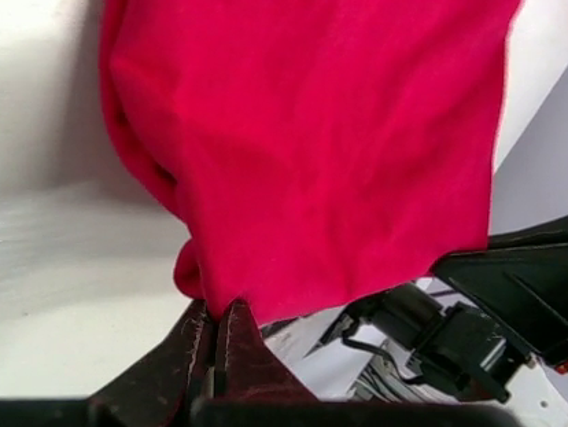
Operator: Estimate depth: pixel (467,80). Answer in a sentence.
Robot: Pixel (467,80) appears at a camera distance of 0.271 m.
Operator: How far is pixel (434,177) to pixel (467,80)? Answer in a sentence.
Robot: Measured in 3D, the distance from pixel (434,177) to pixel (467,80) is 0.049 m.
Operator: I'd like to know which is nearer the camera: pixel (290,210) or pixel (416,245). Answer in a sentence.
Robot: When pixel (290,210) and pixel (416,245) are compared by distance to the camera, the closer is pixel (290,210).
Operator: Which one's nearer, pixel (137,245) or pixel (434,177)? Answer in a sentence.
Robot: In the comparison between pixel (137,245) and pixel (434,177), the closer to the camera is pixel (137,245).
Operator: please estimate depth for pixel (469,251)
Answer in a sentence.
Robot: The z-distance from the camera to pixel (469,251) is 0.286 m.
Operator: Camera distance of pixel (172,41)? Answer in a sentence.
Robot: From where the picture was taken, pixel (172,41) is about 0.149 m away.
